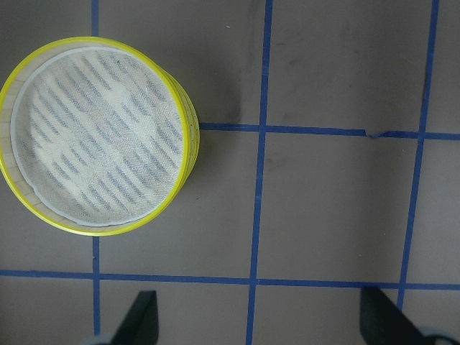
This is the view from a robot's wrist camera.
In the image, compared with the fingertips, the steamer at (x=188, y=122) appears higher.
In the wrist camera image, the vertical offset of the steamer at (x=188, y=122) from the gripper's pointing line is 92 millimeters up.
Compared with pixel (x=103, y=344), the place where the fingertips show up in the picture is higher.
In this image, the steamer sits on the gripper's left.
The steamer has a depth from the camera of 370 millimeters.
